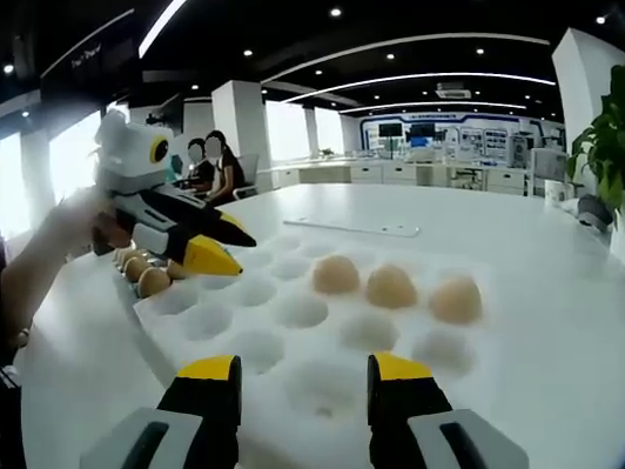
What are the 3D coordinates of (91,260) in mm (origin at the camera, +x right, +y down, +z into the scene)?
(-568, 62, 445)

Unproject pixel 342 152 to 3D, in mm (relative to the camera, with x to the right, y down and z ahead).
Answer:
(772, -2100, 6060)

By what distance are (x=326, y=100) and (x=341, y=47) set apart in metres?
2.447

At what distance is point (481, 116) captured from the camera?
497.2 cm

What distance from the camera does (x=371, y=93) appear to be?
5525 millimetres

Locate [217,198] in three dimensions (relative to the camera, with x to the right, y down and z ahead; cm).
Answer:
(-82.9, -32.4, 205.4)

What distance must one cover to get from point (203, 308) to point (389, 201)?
1.941ft

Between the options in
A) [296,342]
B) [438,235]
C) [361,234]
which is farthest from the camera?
[361,234]

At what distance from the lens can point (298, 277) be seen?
0.228 meters

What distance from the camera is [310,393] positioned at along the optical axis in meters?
0.109

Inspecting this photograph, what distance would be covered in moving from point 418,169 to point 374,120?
13.672ft

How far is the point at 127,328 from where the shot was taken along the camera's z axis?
0.200 m

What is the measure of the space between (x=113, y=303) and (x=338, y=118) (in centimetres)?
655.3

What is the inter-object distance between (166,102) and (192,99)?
11.088 feet

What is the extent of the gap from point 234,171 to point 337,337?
2180 millimetres

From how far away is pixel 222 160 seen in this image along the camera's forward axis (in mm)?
2057

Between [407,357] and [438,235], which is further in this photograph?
[438,235]

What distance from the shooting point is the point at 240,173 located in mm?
2147

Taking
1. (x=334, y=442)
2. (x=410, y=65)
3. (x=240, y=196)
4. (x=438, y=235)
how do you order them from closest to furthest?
1. (x=334, y=442)
2. (x=438, y=235)
3. (x=240, y=196)
4. (x=410, y=65)

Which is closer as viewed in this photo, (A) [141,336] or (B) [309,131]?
(A) [141,336]

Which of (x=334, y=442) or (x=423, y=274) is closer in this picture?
(x=334, y=442)

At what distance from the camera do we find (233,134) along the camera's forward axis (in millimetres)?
3945

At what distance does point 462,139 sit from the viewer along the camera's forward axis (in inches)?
214.61
